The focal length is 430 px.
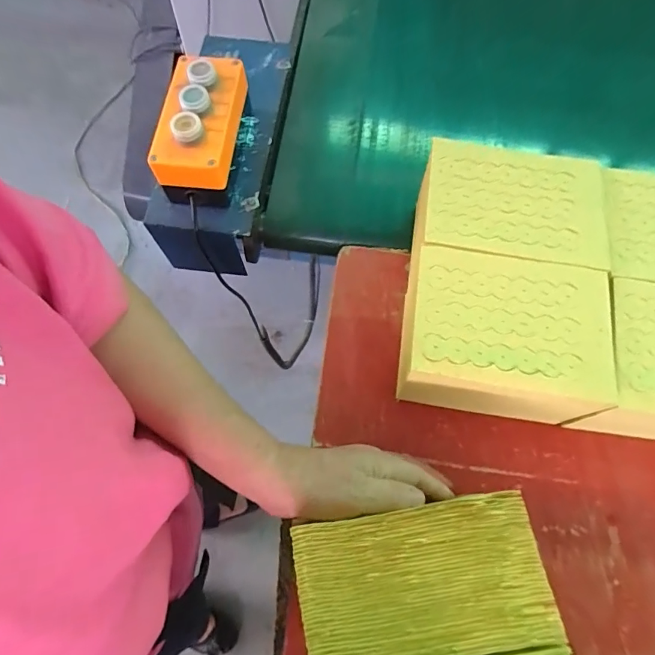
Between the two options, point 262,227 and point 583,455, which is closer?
point 583,455

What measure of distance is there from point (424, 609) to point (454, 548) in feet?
0.134

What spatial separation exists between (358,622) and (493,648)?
85mm

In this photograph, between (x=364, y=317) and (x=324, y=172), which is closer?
(x=364, y=317)

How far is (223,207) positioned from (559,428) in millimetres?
419

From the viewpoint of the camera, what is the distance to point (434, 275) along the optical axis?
0.371 metres

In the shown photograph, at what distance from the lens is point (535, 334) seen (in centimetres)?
35.5

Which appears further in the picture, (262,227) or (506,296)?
(262,227)

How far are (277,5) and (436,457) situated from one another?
1.208 metres

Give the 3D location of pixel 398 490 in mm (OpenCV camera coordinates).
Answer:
(54, 124, 330)

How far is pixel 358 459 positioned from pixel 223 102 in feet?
1.227

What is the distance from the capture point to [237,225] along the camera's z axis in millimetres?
468

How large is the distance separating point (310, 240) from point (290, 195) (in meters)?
0.063

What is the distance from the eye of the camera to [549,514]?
405 millimetres

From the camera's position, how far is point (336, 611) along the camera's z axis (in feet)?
0.891

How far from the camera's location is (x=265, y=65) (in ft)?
1.811

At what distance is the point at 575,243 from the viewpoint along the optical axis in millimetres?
382

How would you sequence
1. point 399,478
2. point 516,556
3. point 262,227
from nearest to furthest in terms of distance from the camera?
point 516,556
point 399,478
point 262,227

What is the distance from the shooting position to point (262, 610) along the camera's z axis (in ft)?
3.543

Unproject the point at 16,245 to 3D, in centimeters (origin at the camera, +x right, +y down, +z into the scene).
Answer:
(-17.1, -4.5, 23.9)

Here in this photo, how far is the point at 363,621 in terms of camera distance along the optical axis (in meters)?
0.271

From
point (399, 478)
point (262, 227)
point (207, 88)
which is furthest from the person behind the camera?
point (262, 227)

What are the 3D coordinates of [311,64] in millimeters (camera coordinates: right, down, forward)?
(-23, -370, 607)
